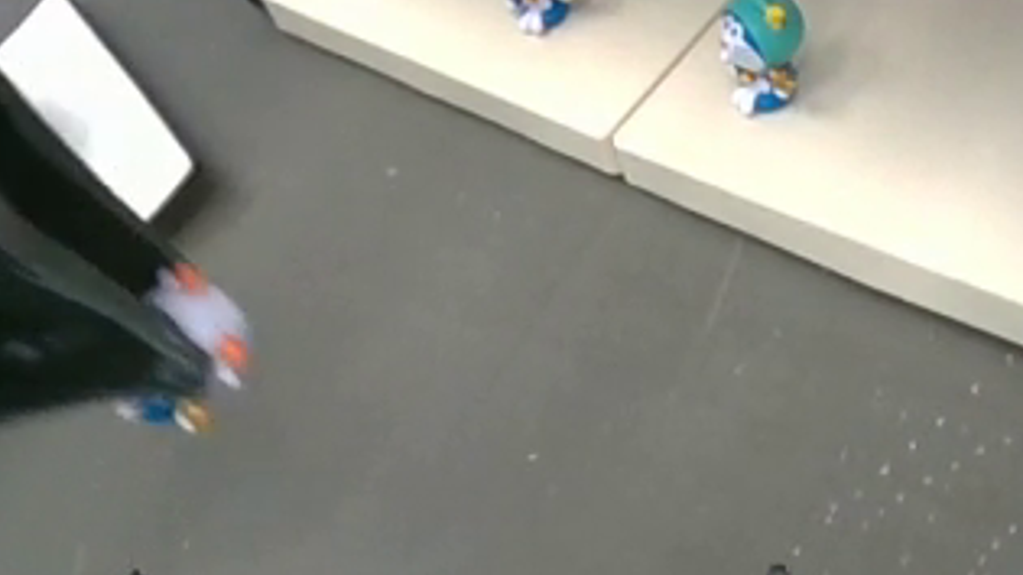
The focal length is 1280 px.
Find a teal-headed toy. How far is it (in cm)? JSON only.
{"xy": [764, 21], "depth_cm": 42.7}
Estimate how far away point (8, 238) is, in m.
0.27
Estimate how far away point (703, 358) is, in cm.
44.9
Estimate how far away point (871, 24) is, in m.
0.46
